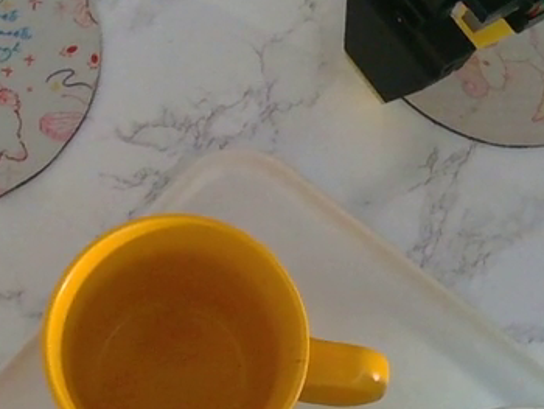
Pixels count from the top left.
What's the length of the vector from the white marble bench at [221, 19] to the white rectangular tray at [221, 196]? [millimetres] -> Measured point to point, the white marble bench at [221, 19] and the white rectangular tray at [221, 196] are 112 mm apart.
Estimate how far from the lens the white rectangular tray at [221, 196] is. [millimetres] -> Seen from the camera, the white rectangular tray at [221, 196] lies at a depth of 307 mm.
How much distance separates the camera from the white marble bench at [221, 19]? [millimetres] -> The camera depth at the white marble bench at [221, 19] is 356 mm.
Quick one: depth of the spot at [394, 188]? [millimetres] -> The camera is separated from the spot at [394, 188] by 331 mm.
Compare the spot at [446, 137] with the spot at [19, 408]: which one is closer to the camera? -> Between the spot at [446, 137] and the spot at [19, 408], the one that comes first in depth is the spot at [19, 408].
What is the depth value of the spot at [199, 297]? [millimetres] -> The z-distance from the camera to the spot at [199, 297] is 263 mm.
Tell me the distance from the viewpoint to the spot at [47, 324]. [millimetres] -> Relative to the camera, the spot at [47, 324] sits at a depth of 175 mm.
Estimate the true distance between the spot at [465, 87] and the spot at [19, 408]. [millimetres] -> The real-world distance between the spot at [465, 87] and the spot at [19, 408] is approximately 293 mm.
